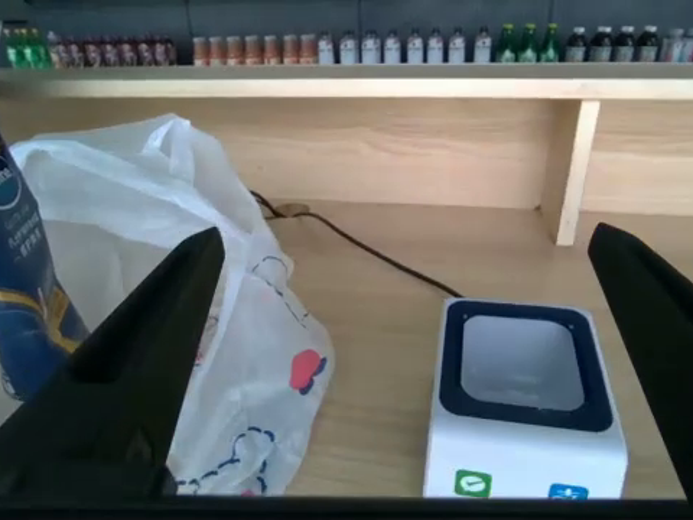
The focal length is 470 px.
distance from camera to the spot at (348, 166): 0.617 metres
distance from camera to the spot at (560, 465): 0.222 metres
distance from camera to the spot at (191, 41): 1.957 metres
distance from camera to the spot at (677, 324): 0.084 metres
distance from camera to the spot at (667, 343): 0.086 metres
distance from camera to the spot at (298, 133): 0.606 metres
